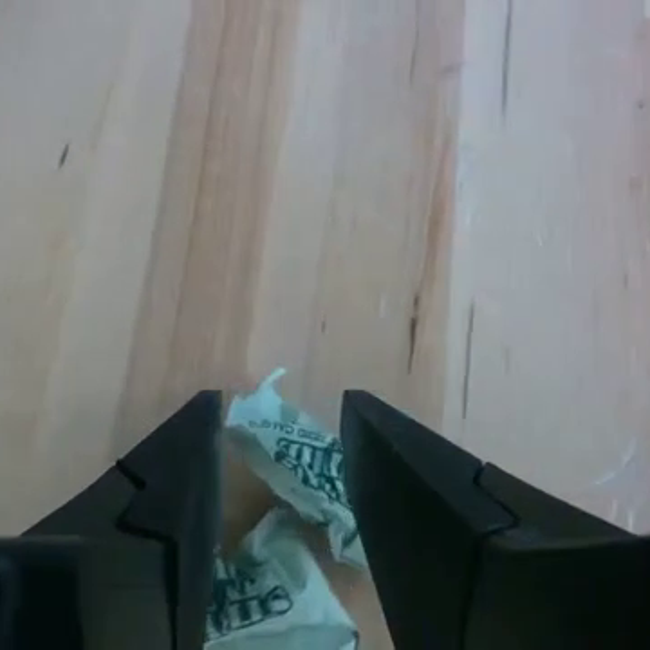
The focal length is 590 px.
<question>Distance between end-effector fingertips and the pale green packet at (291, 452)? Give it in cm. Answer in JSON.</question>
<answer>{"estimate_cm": 0.8}</answer>
